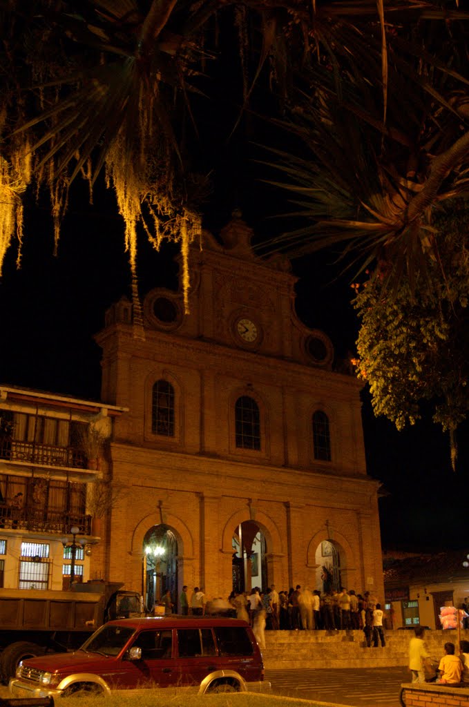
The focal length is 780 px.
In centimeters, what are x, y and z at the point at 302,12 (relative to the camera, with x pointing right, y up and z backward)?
(38, 190, -431)

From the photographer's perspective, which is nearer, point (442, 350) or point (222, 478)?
point (442, 350)

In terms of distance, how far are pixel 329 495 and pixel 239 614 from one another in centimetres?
922

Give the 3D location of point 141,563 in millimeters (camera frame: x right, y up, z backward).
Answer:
(-2931, -6659, -24547)

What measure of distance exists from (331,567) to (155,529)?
752 centimetres

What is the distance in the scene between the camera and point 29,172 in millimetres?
6516

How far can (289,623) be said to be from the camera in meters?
23.3

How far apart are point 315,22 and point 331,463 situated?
88.6 ft

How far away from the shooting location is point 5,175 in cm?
670

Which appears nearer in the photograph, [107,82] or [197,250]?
[107,82]

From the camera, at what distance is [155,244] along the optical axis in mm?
7379

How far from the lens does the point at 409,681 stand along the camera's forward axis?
15773 millimetres

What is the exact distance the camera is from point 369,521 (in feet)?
99.0

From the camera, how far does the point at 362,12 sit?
4152 mm

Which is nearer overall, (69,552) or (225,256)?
(69,552)

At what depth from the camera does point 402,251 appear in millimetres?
5664

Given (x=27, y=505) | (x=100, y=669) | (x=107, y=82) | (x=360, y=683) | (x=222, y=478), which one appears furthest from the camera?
(x=222, y=478)

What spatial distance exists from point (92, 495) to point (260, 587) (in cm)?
778

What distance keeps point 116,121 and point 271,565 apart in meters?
24.5

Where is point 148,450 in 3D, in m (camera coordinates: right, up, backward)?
(-2.80, -3.18, -25.38)

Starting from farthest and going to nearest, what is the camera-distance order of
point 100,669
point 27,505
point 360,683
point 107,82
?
point 27,505, point 360,683, point 100,669, point 107,82

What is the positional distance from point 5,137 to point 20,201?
93 centimetres

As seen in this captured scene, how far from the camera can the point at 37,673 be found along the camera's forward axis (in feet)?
31.7
